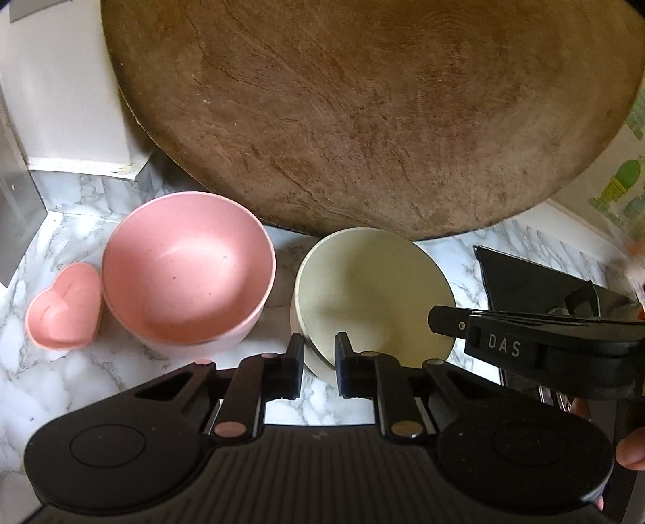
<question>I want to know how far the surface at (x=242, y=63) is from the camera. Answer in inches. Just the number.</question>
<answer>5</answer>
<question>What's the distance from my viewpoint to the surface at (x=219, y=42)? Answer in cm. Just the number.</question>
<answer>12</answer>
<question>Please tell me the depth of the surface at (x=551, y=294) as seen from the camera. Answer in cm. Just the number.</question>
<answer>32</answer>
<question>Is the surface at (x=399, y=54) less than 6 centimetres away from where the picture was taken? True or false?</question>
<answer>false</answer>
